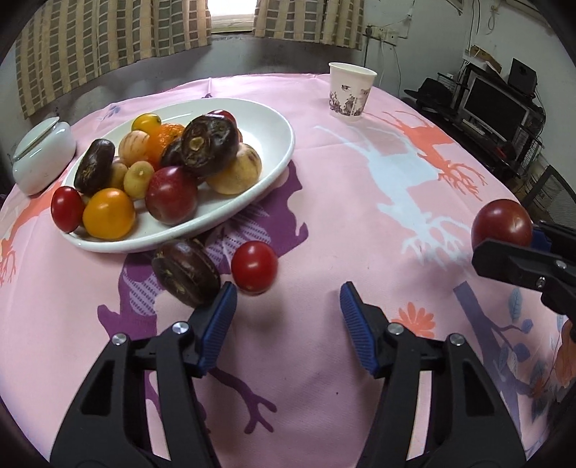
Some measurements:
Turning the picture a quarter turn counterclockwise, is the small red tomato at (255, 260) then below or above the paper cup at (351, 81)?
below
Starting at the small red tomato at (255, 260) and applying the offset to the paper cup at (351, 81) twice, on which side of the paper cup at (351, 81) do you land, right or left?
right
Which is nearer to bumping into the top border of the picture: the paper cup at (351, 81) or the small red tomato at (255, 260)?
the paper cup
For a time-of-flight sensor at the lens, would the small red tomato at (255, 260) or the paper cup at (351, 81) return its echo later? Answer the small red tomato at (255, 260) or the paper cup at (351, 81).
the paper cup
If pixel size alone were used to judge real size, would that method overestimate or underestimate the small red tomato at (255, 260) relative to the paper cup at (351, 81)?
overestimate
